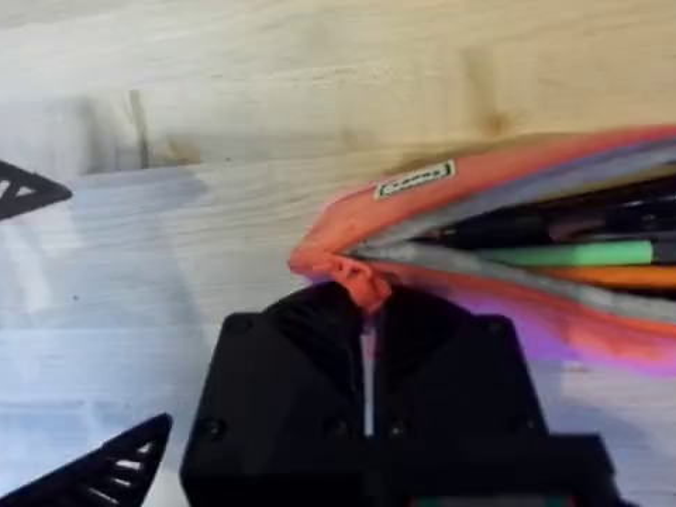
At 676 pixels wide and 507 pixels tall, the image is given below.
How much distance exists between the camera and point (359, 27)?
0.269 m

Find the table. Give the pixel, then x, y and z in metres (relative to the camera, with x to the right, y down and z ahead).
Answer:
[189,85], at (-0.083, -0.095, 0.293)

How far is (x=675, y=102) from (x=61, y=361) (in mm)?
368

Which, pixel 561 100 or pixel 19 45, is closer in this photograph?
pixel 561 100

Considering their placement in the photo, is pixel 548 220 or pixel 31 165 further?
pixel 31 165

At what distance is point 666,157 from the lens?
201 mm

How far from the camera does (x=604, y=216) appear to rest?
21.2 centimetres

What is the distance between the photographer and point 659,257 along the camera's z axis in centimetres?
20.6

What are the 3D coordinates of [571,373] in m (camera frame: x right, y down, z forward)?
(0.118, 0.061, 0.257)

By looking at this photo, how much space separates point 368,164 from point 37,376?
0.796ft

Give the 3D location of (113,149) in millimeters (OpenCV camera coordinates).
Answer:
(-130, -61, 306)

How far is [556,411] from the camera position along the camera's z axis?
0.260 m

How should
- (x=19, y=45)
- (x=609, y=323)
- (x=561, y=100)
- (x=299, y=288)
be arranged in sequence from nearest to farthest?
(x=609, y=323), (x=561, y=100), (x=299, y=288), (x=19, y=45)

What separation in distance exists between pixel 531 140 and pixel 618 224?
6.5cm

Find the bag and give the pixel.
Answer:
(569, 231)

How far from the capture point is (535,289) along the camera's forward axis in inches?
8.09

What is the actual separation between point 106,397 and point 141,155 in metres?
0.147

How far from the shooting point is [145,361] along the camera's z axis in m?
0.311

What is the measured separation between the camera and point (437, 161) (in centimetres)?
26.5
